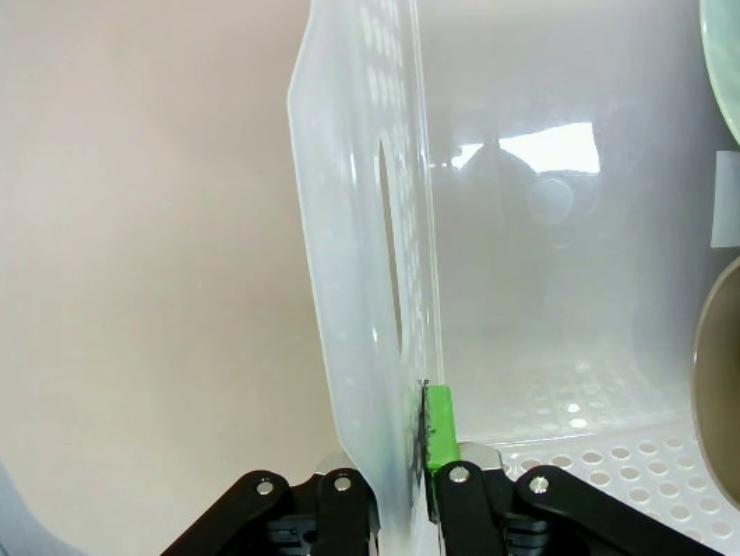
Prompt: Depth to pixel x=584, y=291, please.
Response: Looks like 21.5 centimetres.

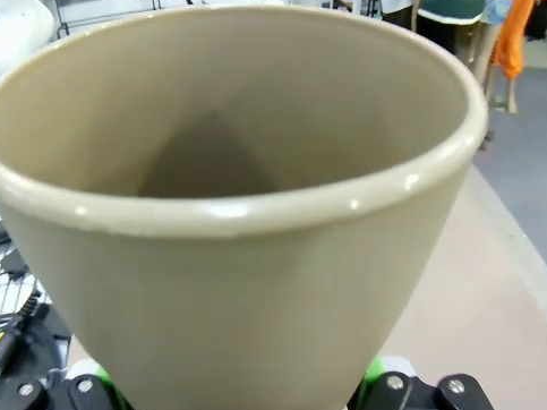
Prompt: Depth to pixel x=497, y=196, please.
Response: Looks like 191.2 centimetres.

